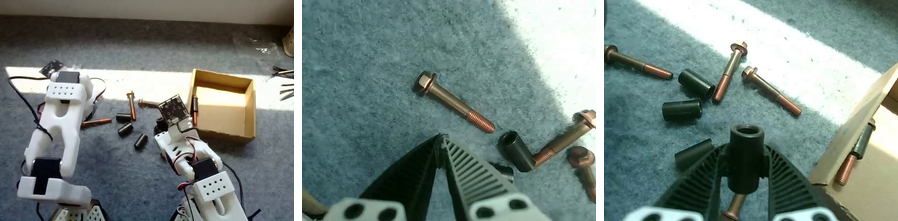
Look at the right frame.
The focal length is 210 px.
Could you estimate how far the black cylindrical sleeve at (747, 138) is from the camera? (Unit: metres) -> It's about 0.112 metres away.
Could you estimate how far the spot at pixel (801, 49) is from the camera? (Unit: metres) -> It's about 0.256 metres away.
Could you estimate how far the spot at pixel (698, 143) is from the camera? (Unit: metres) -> It's about 0.192 metres away.
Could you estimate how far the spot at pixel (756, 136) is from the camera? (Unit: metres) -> It's about 0.114 metres away.
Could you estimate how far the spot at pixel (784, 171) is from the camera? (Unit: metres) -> It's about 0.099 metres away.
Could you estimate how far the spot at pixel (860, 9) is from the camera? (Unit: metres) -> It's about 0.295 metres away.
